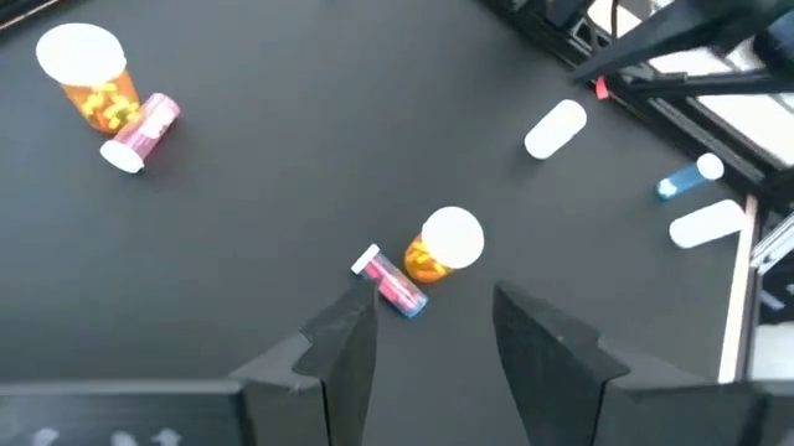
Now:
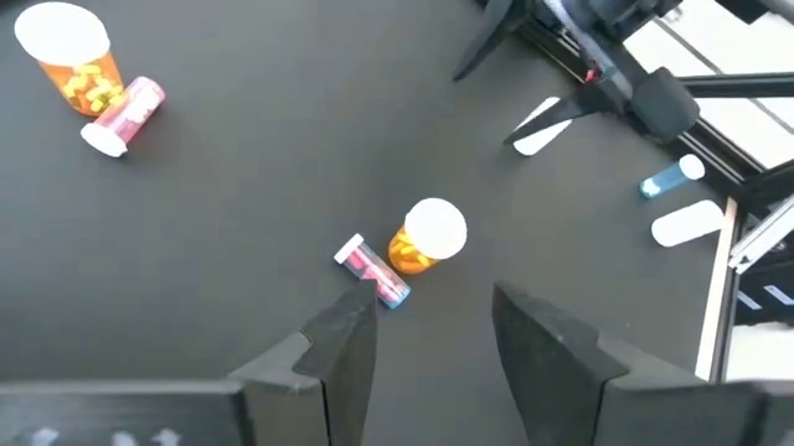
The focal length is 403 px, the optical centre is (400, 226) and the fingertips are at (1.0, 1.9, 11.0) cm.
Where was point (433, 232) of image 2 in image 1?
[450, 240]
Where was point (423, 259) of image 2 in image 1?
[439, 267]
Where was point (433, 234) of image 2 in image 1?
[450, 242]
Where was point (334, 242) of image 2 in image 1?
[350, 253]
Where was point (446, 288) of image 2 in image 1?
[462, 296]
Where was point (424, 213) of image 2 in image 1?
[441, 222]
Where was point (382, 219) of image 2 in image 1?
[398, 230]
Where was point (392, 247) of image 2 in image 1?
[408, 255]
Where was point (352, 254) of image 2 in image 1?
[369, 264]
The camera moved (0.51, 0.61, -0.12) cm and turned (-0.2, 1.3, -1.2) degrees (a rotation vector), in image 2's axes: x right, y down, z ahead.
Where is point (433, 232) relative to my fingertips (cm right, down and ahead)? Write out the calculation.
Same point in image 1: (450, 240)
Lens distortion: small
Corrected for the turn = (450, 240) rotated by (0.2, -1.3, 1.2) degrees = (440, 240)
Disparity in y = 240 - 232 = 8 px, too small to triangulate
Estimated depth: about 29.2 cm
Right of the camera = (x - centre x) * depth / focal length = (433 - 400) * 29.2 / 403 = 2.4 cm
Down from the camera = (y - centre y) * depth / focal length = (232 - 226) * 29.2 / 403 = 0.4 cm
From the fingertips = (right, down, depth) - fingertips = (2.4, 0.4, 29.2) - (1.0, 1.9, 11.0) = (1.4, -1.5, 18.2) cm
Would the fingertips close on that exact spot? no
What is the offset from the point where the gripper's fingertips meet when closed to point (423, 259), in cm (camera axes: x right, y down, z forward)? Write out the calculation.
Same point in image 1: (439, 267)
Lens distortion: small
Corrected for the turn = (439, 267) rotated by (0.2, -1.3, 1.2) degrees = (429, 266)
Disparity in y = 266 - 259 = 7 px, too small to triangulate
Estimated depth: about 30.8 cm
Right of the camera = (x - centre x) * depth / focal length = (423 - 400) * 30.8 / 403 = 1.8 cm
Down from the camera = (y - centre y) * depth / focal length = (259 - 226) * 30.8 / 403 = 2.5 cm
From the fingertips = (right, down, depth) - fingertips = (1.8, 2.5, 30.8) - (1.0, 1.9, 11.0) = (0.8, 0.6, 19.8) cm
Would the fingertips close on that exact spot? no
